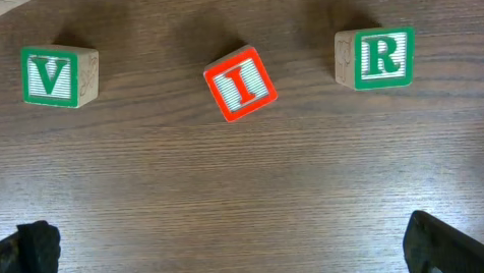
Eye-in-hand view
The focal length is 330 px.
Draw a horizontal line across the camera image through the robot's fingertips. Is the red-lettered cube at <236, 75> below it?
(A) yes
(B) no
B
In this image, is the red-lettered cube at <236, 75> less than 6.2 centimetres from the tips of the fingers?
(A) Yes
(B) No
B
